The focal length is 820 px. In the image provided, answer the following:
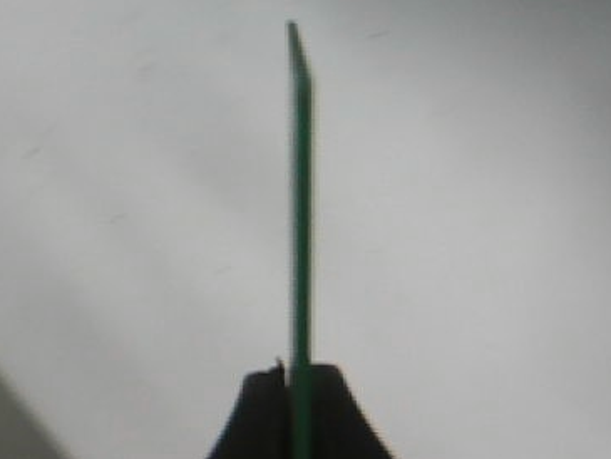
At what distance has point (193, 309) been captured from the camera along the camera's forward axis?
26.2 cm

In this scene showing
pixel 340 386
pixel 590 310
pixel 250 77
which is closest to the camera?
pixel 340 386

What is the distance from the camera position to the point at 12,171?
28.2cm

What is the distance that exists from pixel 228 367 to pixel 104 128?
0.293 feet

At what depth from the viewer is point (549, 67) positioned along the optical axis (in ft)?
0.767

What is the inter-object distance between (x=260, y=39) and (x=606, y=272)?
0.404ft

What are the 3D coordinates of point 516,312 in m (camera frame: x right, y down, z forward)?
(0.059, 0.023, 0.235)

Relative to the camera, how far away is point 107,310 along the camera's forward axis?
27.0 cm

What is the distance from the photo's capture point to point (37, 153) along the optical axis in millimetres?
279

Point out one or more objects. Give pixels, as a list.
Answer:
- board [298, 210]

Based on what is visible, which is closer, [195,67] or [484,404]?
[484,404]

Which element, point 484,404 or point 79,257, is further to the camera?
point 79,257

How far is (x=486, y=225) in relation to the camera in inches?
9.36

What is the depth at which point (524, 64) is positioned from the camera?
0.773 ft

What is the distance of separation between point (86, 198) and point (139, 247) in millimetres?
26

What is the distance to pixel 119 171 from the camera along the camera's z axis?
0.270 m

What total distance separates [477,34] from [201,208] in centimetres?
9.9

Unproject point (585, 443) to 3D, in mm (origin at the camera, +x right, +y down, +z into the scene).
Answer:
(76, 58, 229)
